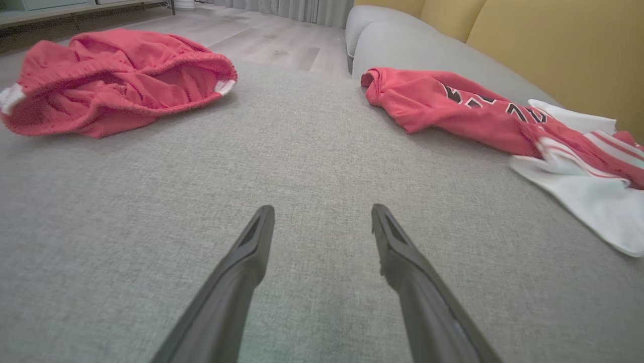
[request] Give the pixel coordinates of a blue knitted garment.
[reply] No blue knitted garment in view, so I can't say.
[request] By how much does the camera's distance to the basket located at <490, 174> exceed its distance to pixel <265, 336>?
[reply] I'd need a view that shows the basket, and this one doesn't.
[request] Looking at this photo, what's the depth of pixel <321, 337>?
[reply] 0.119 meters from the camera.
[request] I need to know which is nearer the camera, pixel <419, 212> or pixel <236, 113>.
[reply] It's pixel <419, 212>.
[request] Let me know the depth of the garment located at <452, 108>.
[reply] Roughly 0.235 meters from the viewpoint.
